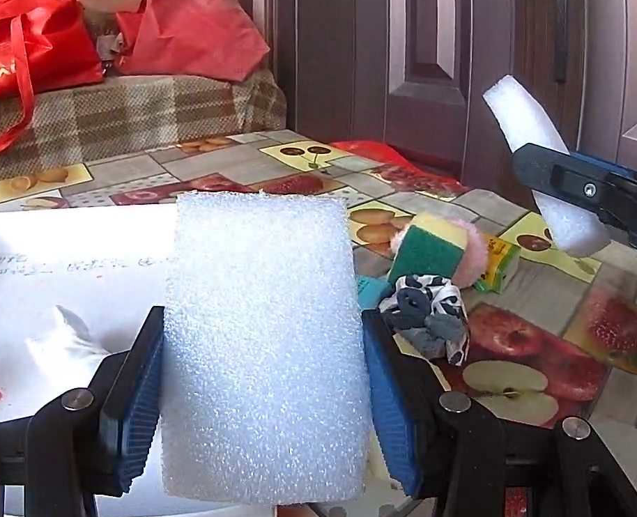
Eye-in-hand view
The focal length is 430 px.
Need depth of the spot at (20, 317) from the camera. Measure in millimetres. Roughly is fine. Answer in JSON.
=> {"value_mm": 260}
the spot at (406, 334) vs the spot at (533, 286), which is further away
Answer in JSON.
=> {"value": "spot at (533, 286)"}
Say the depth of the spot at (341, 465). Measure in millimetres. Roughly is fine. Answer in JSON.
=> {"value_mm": 98}
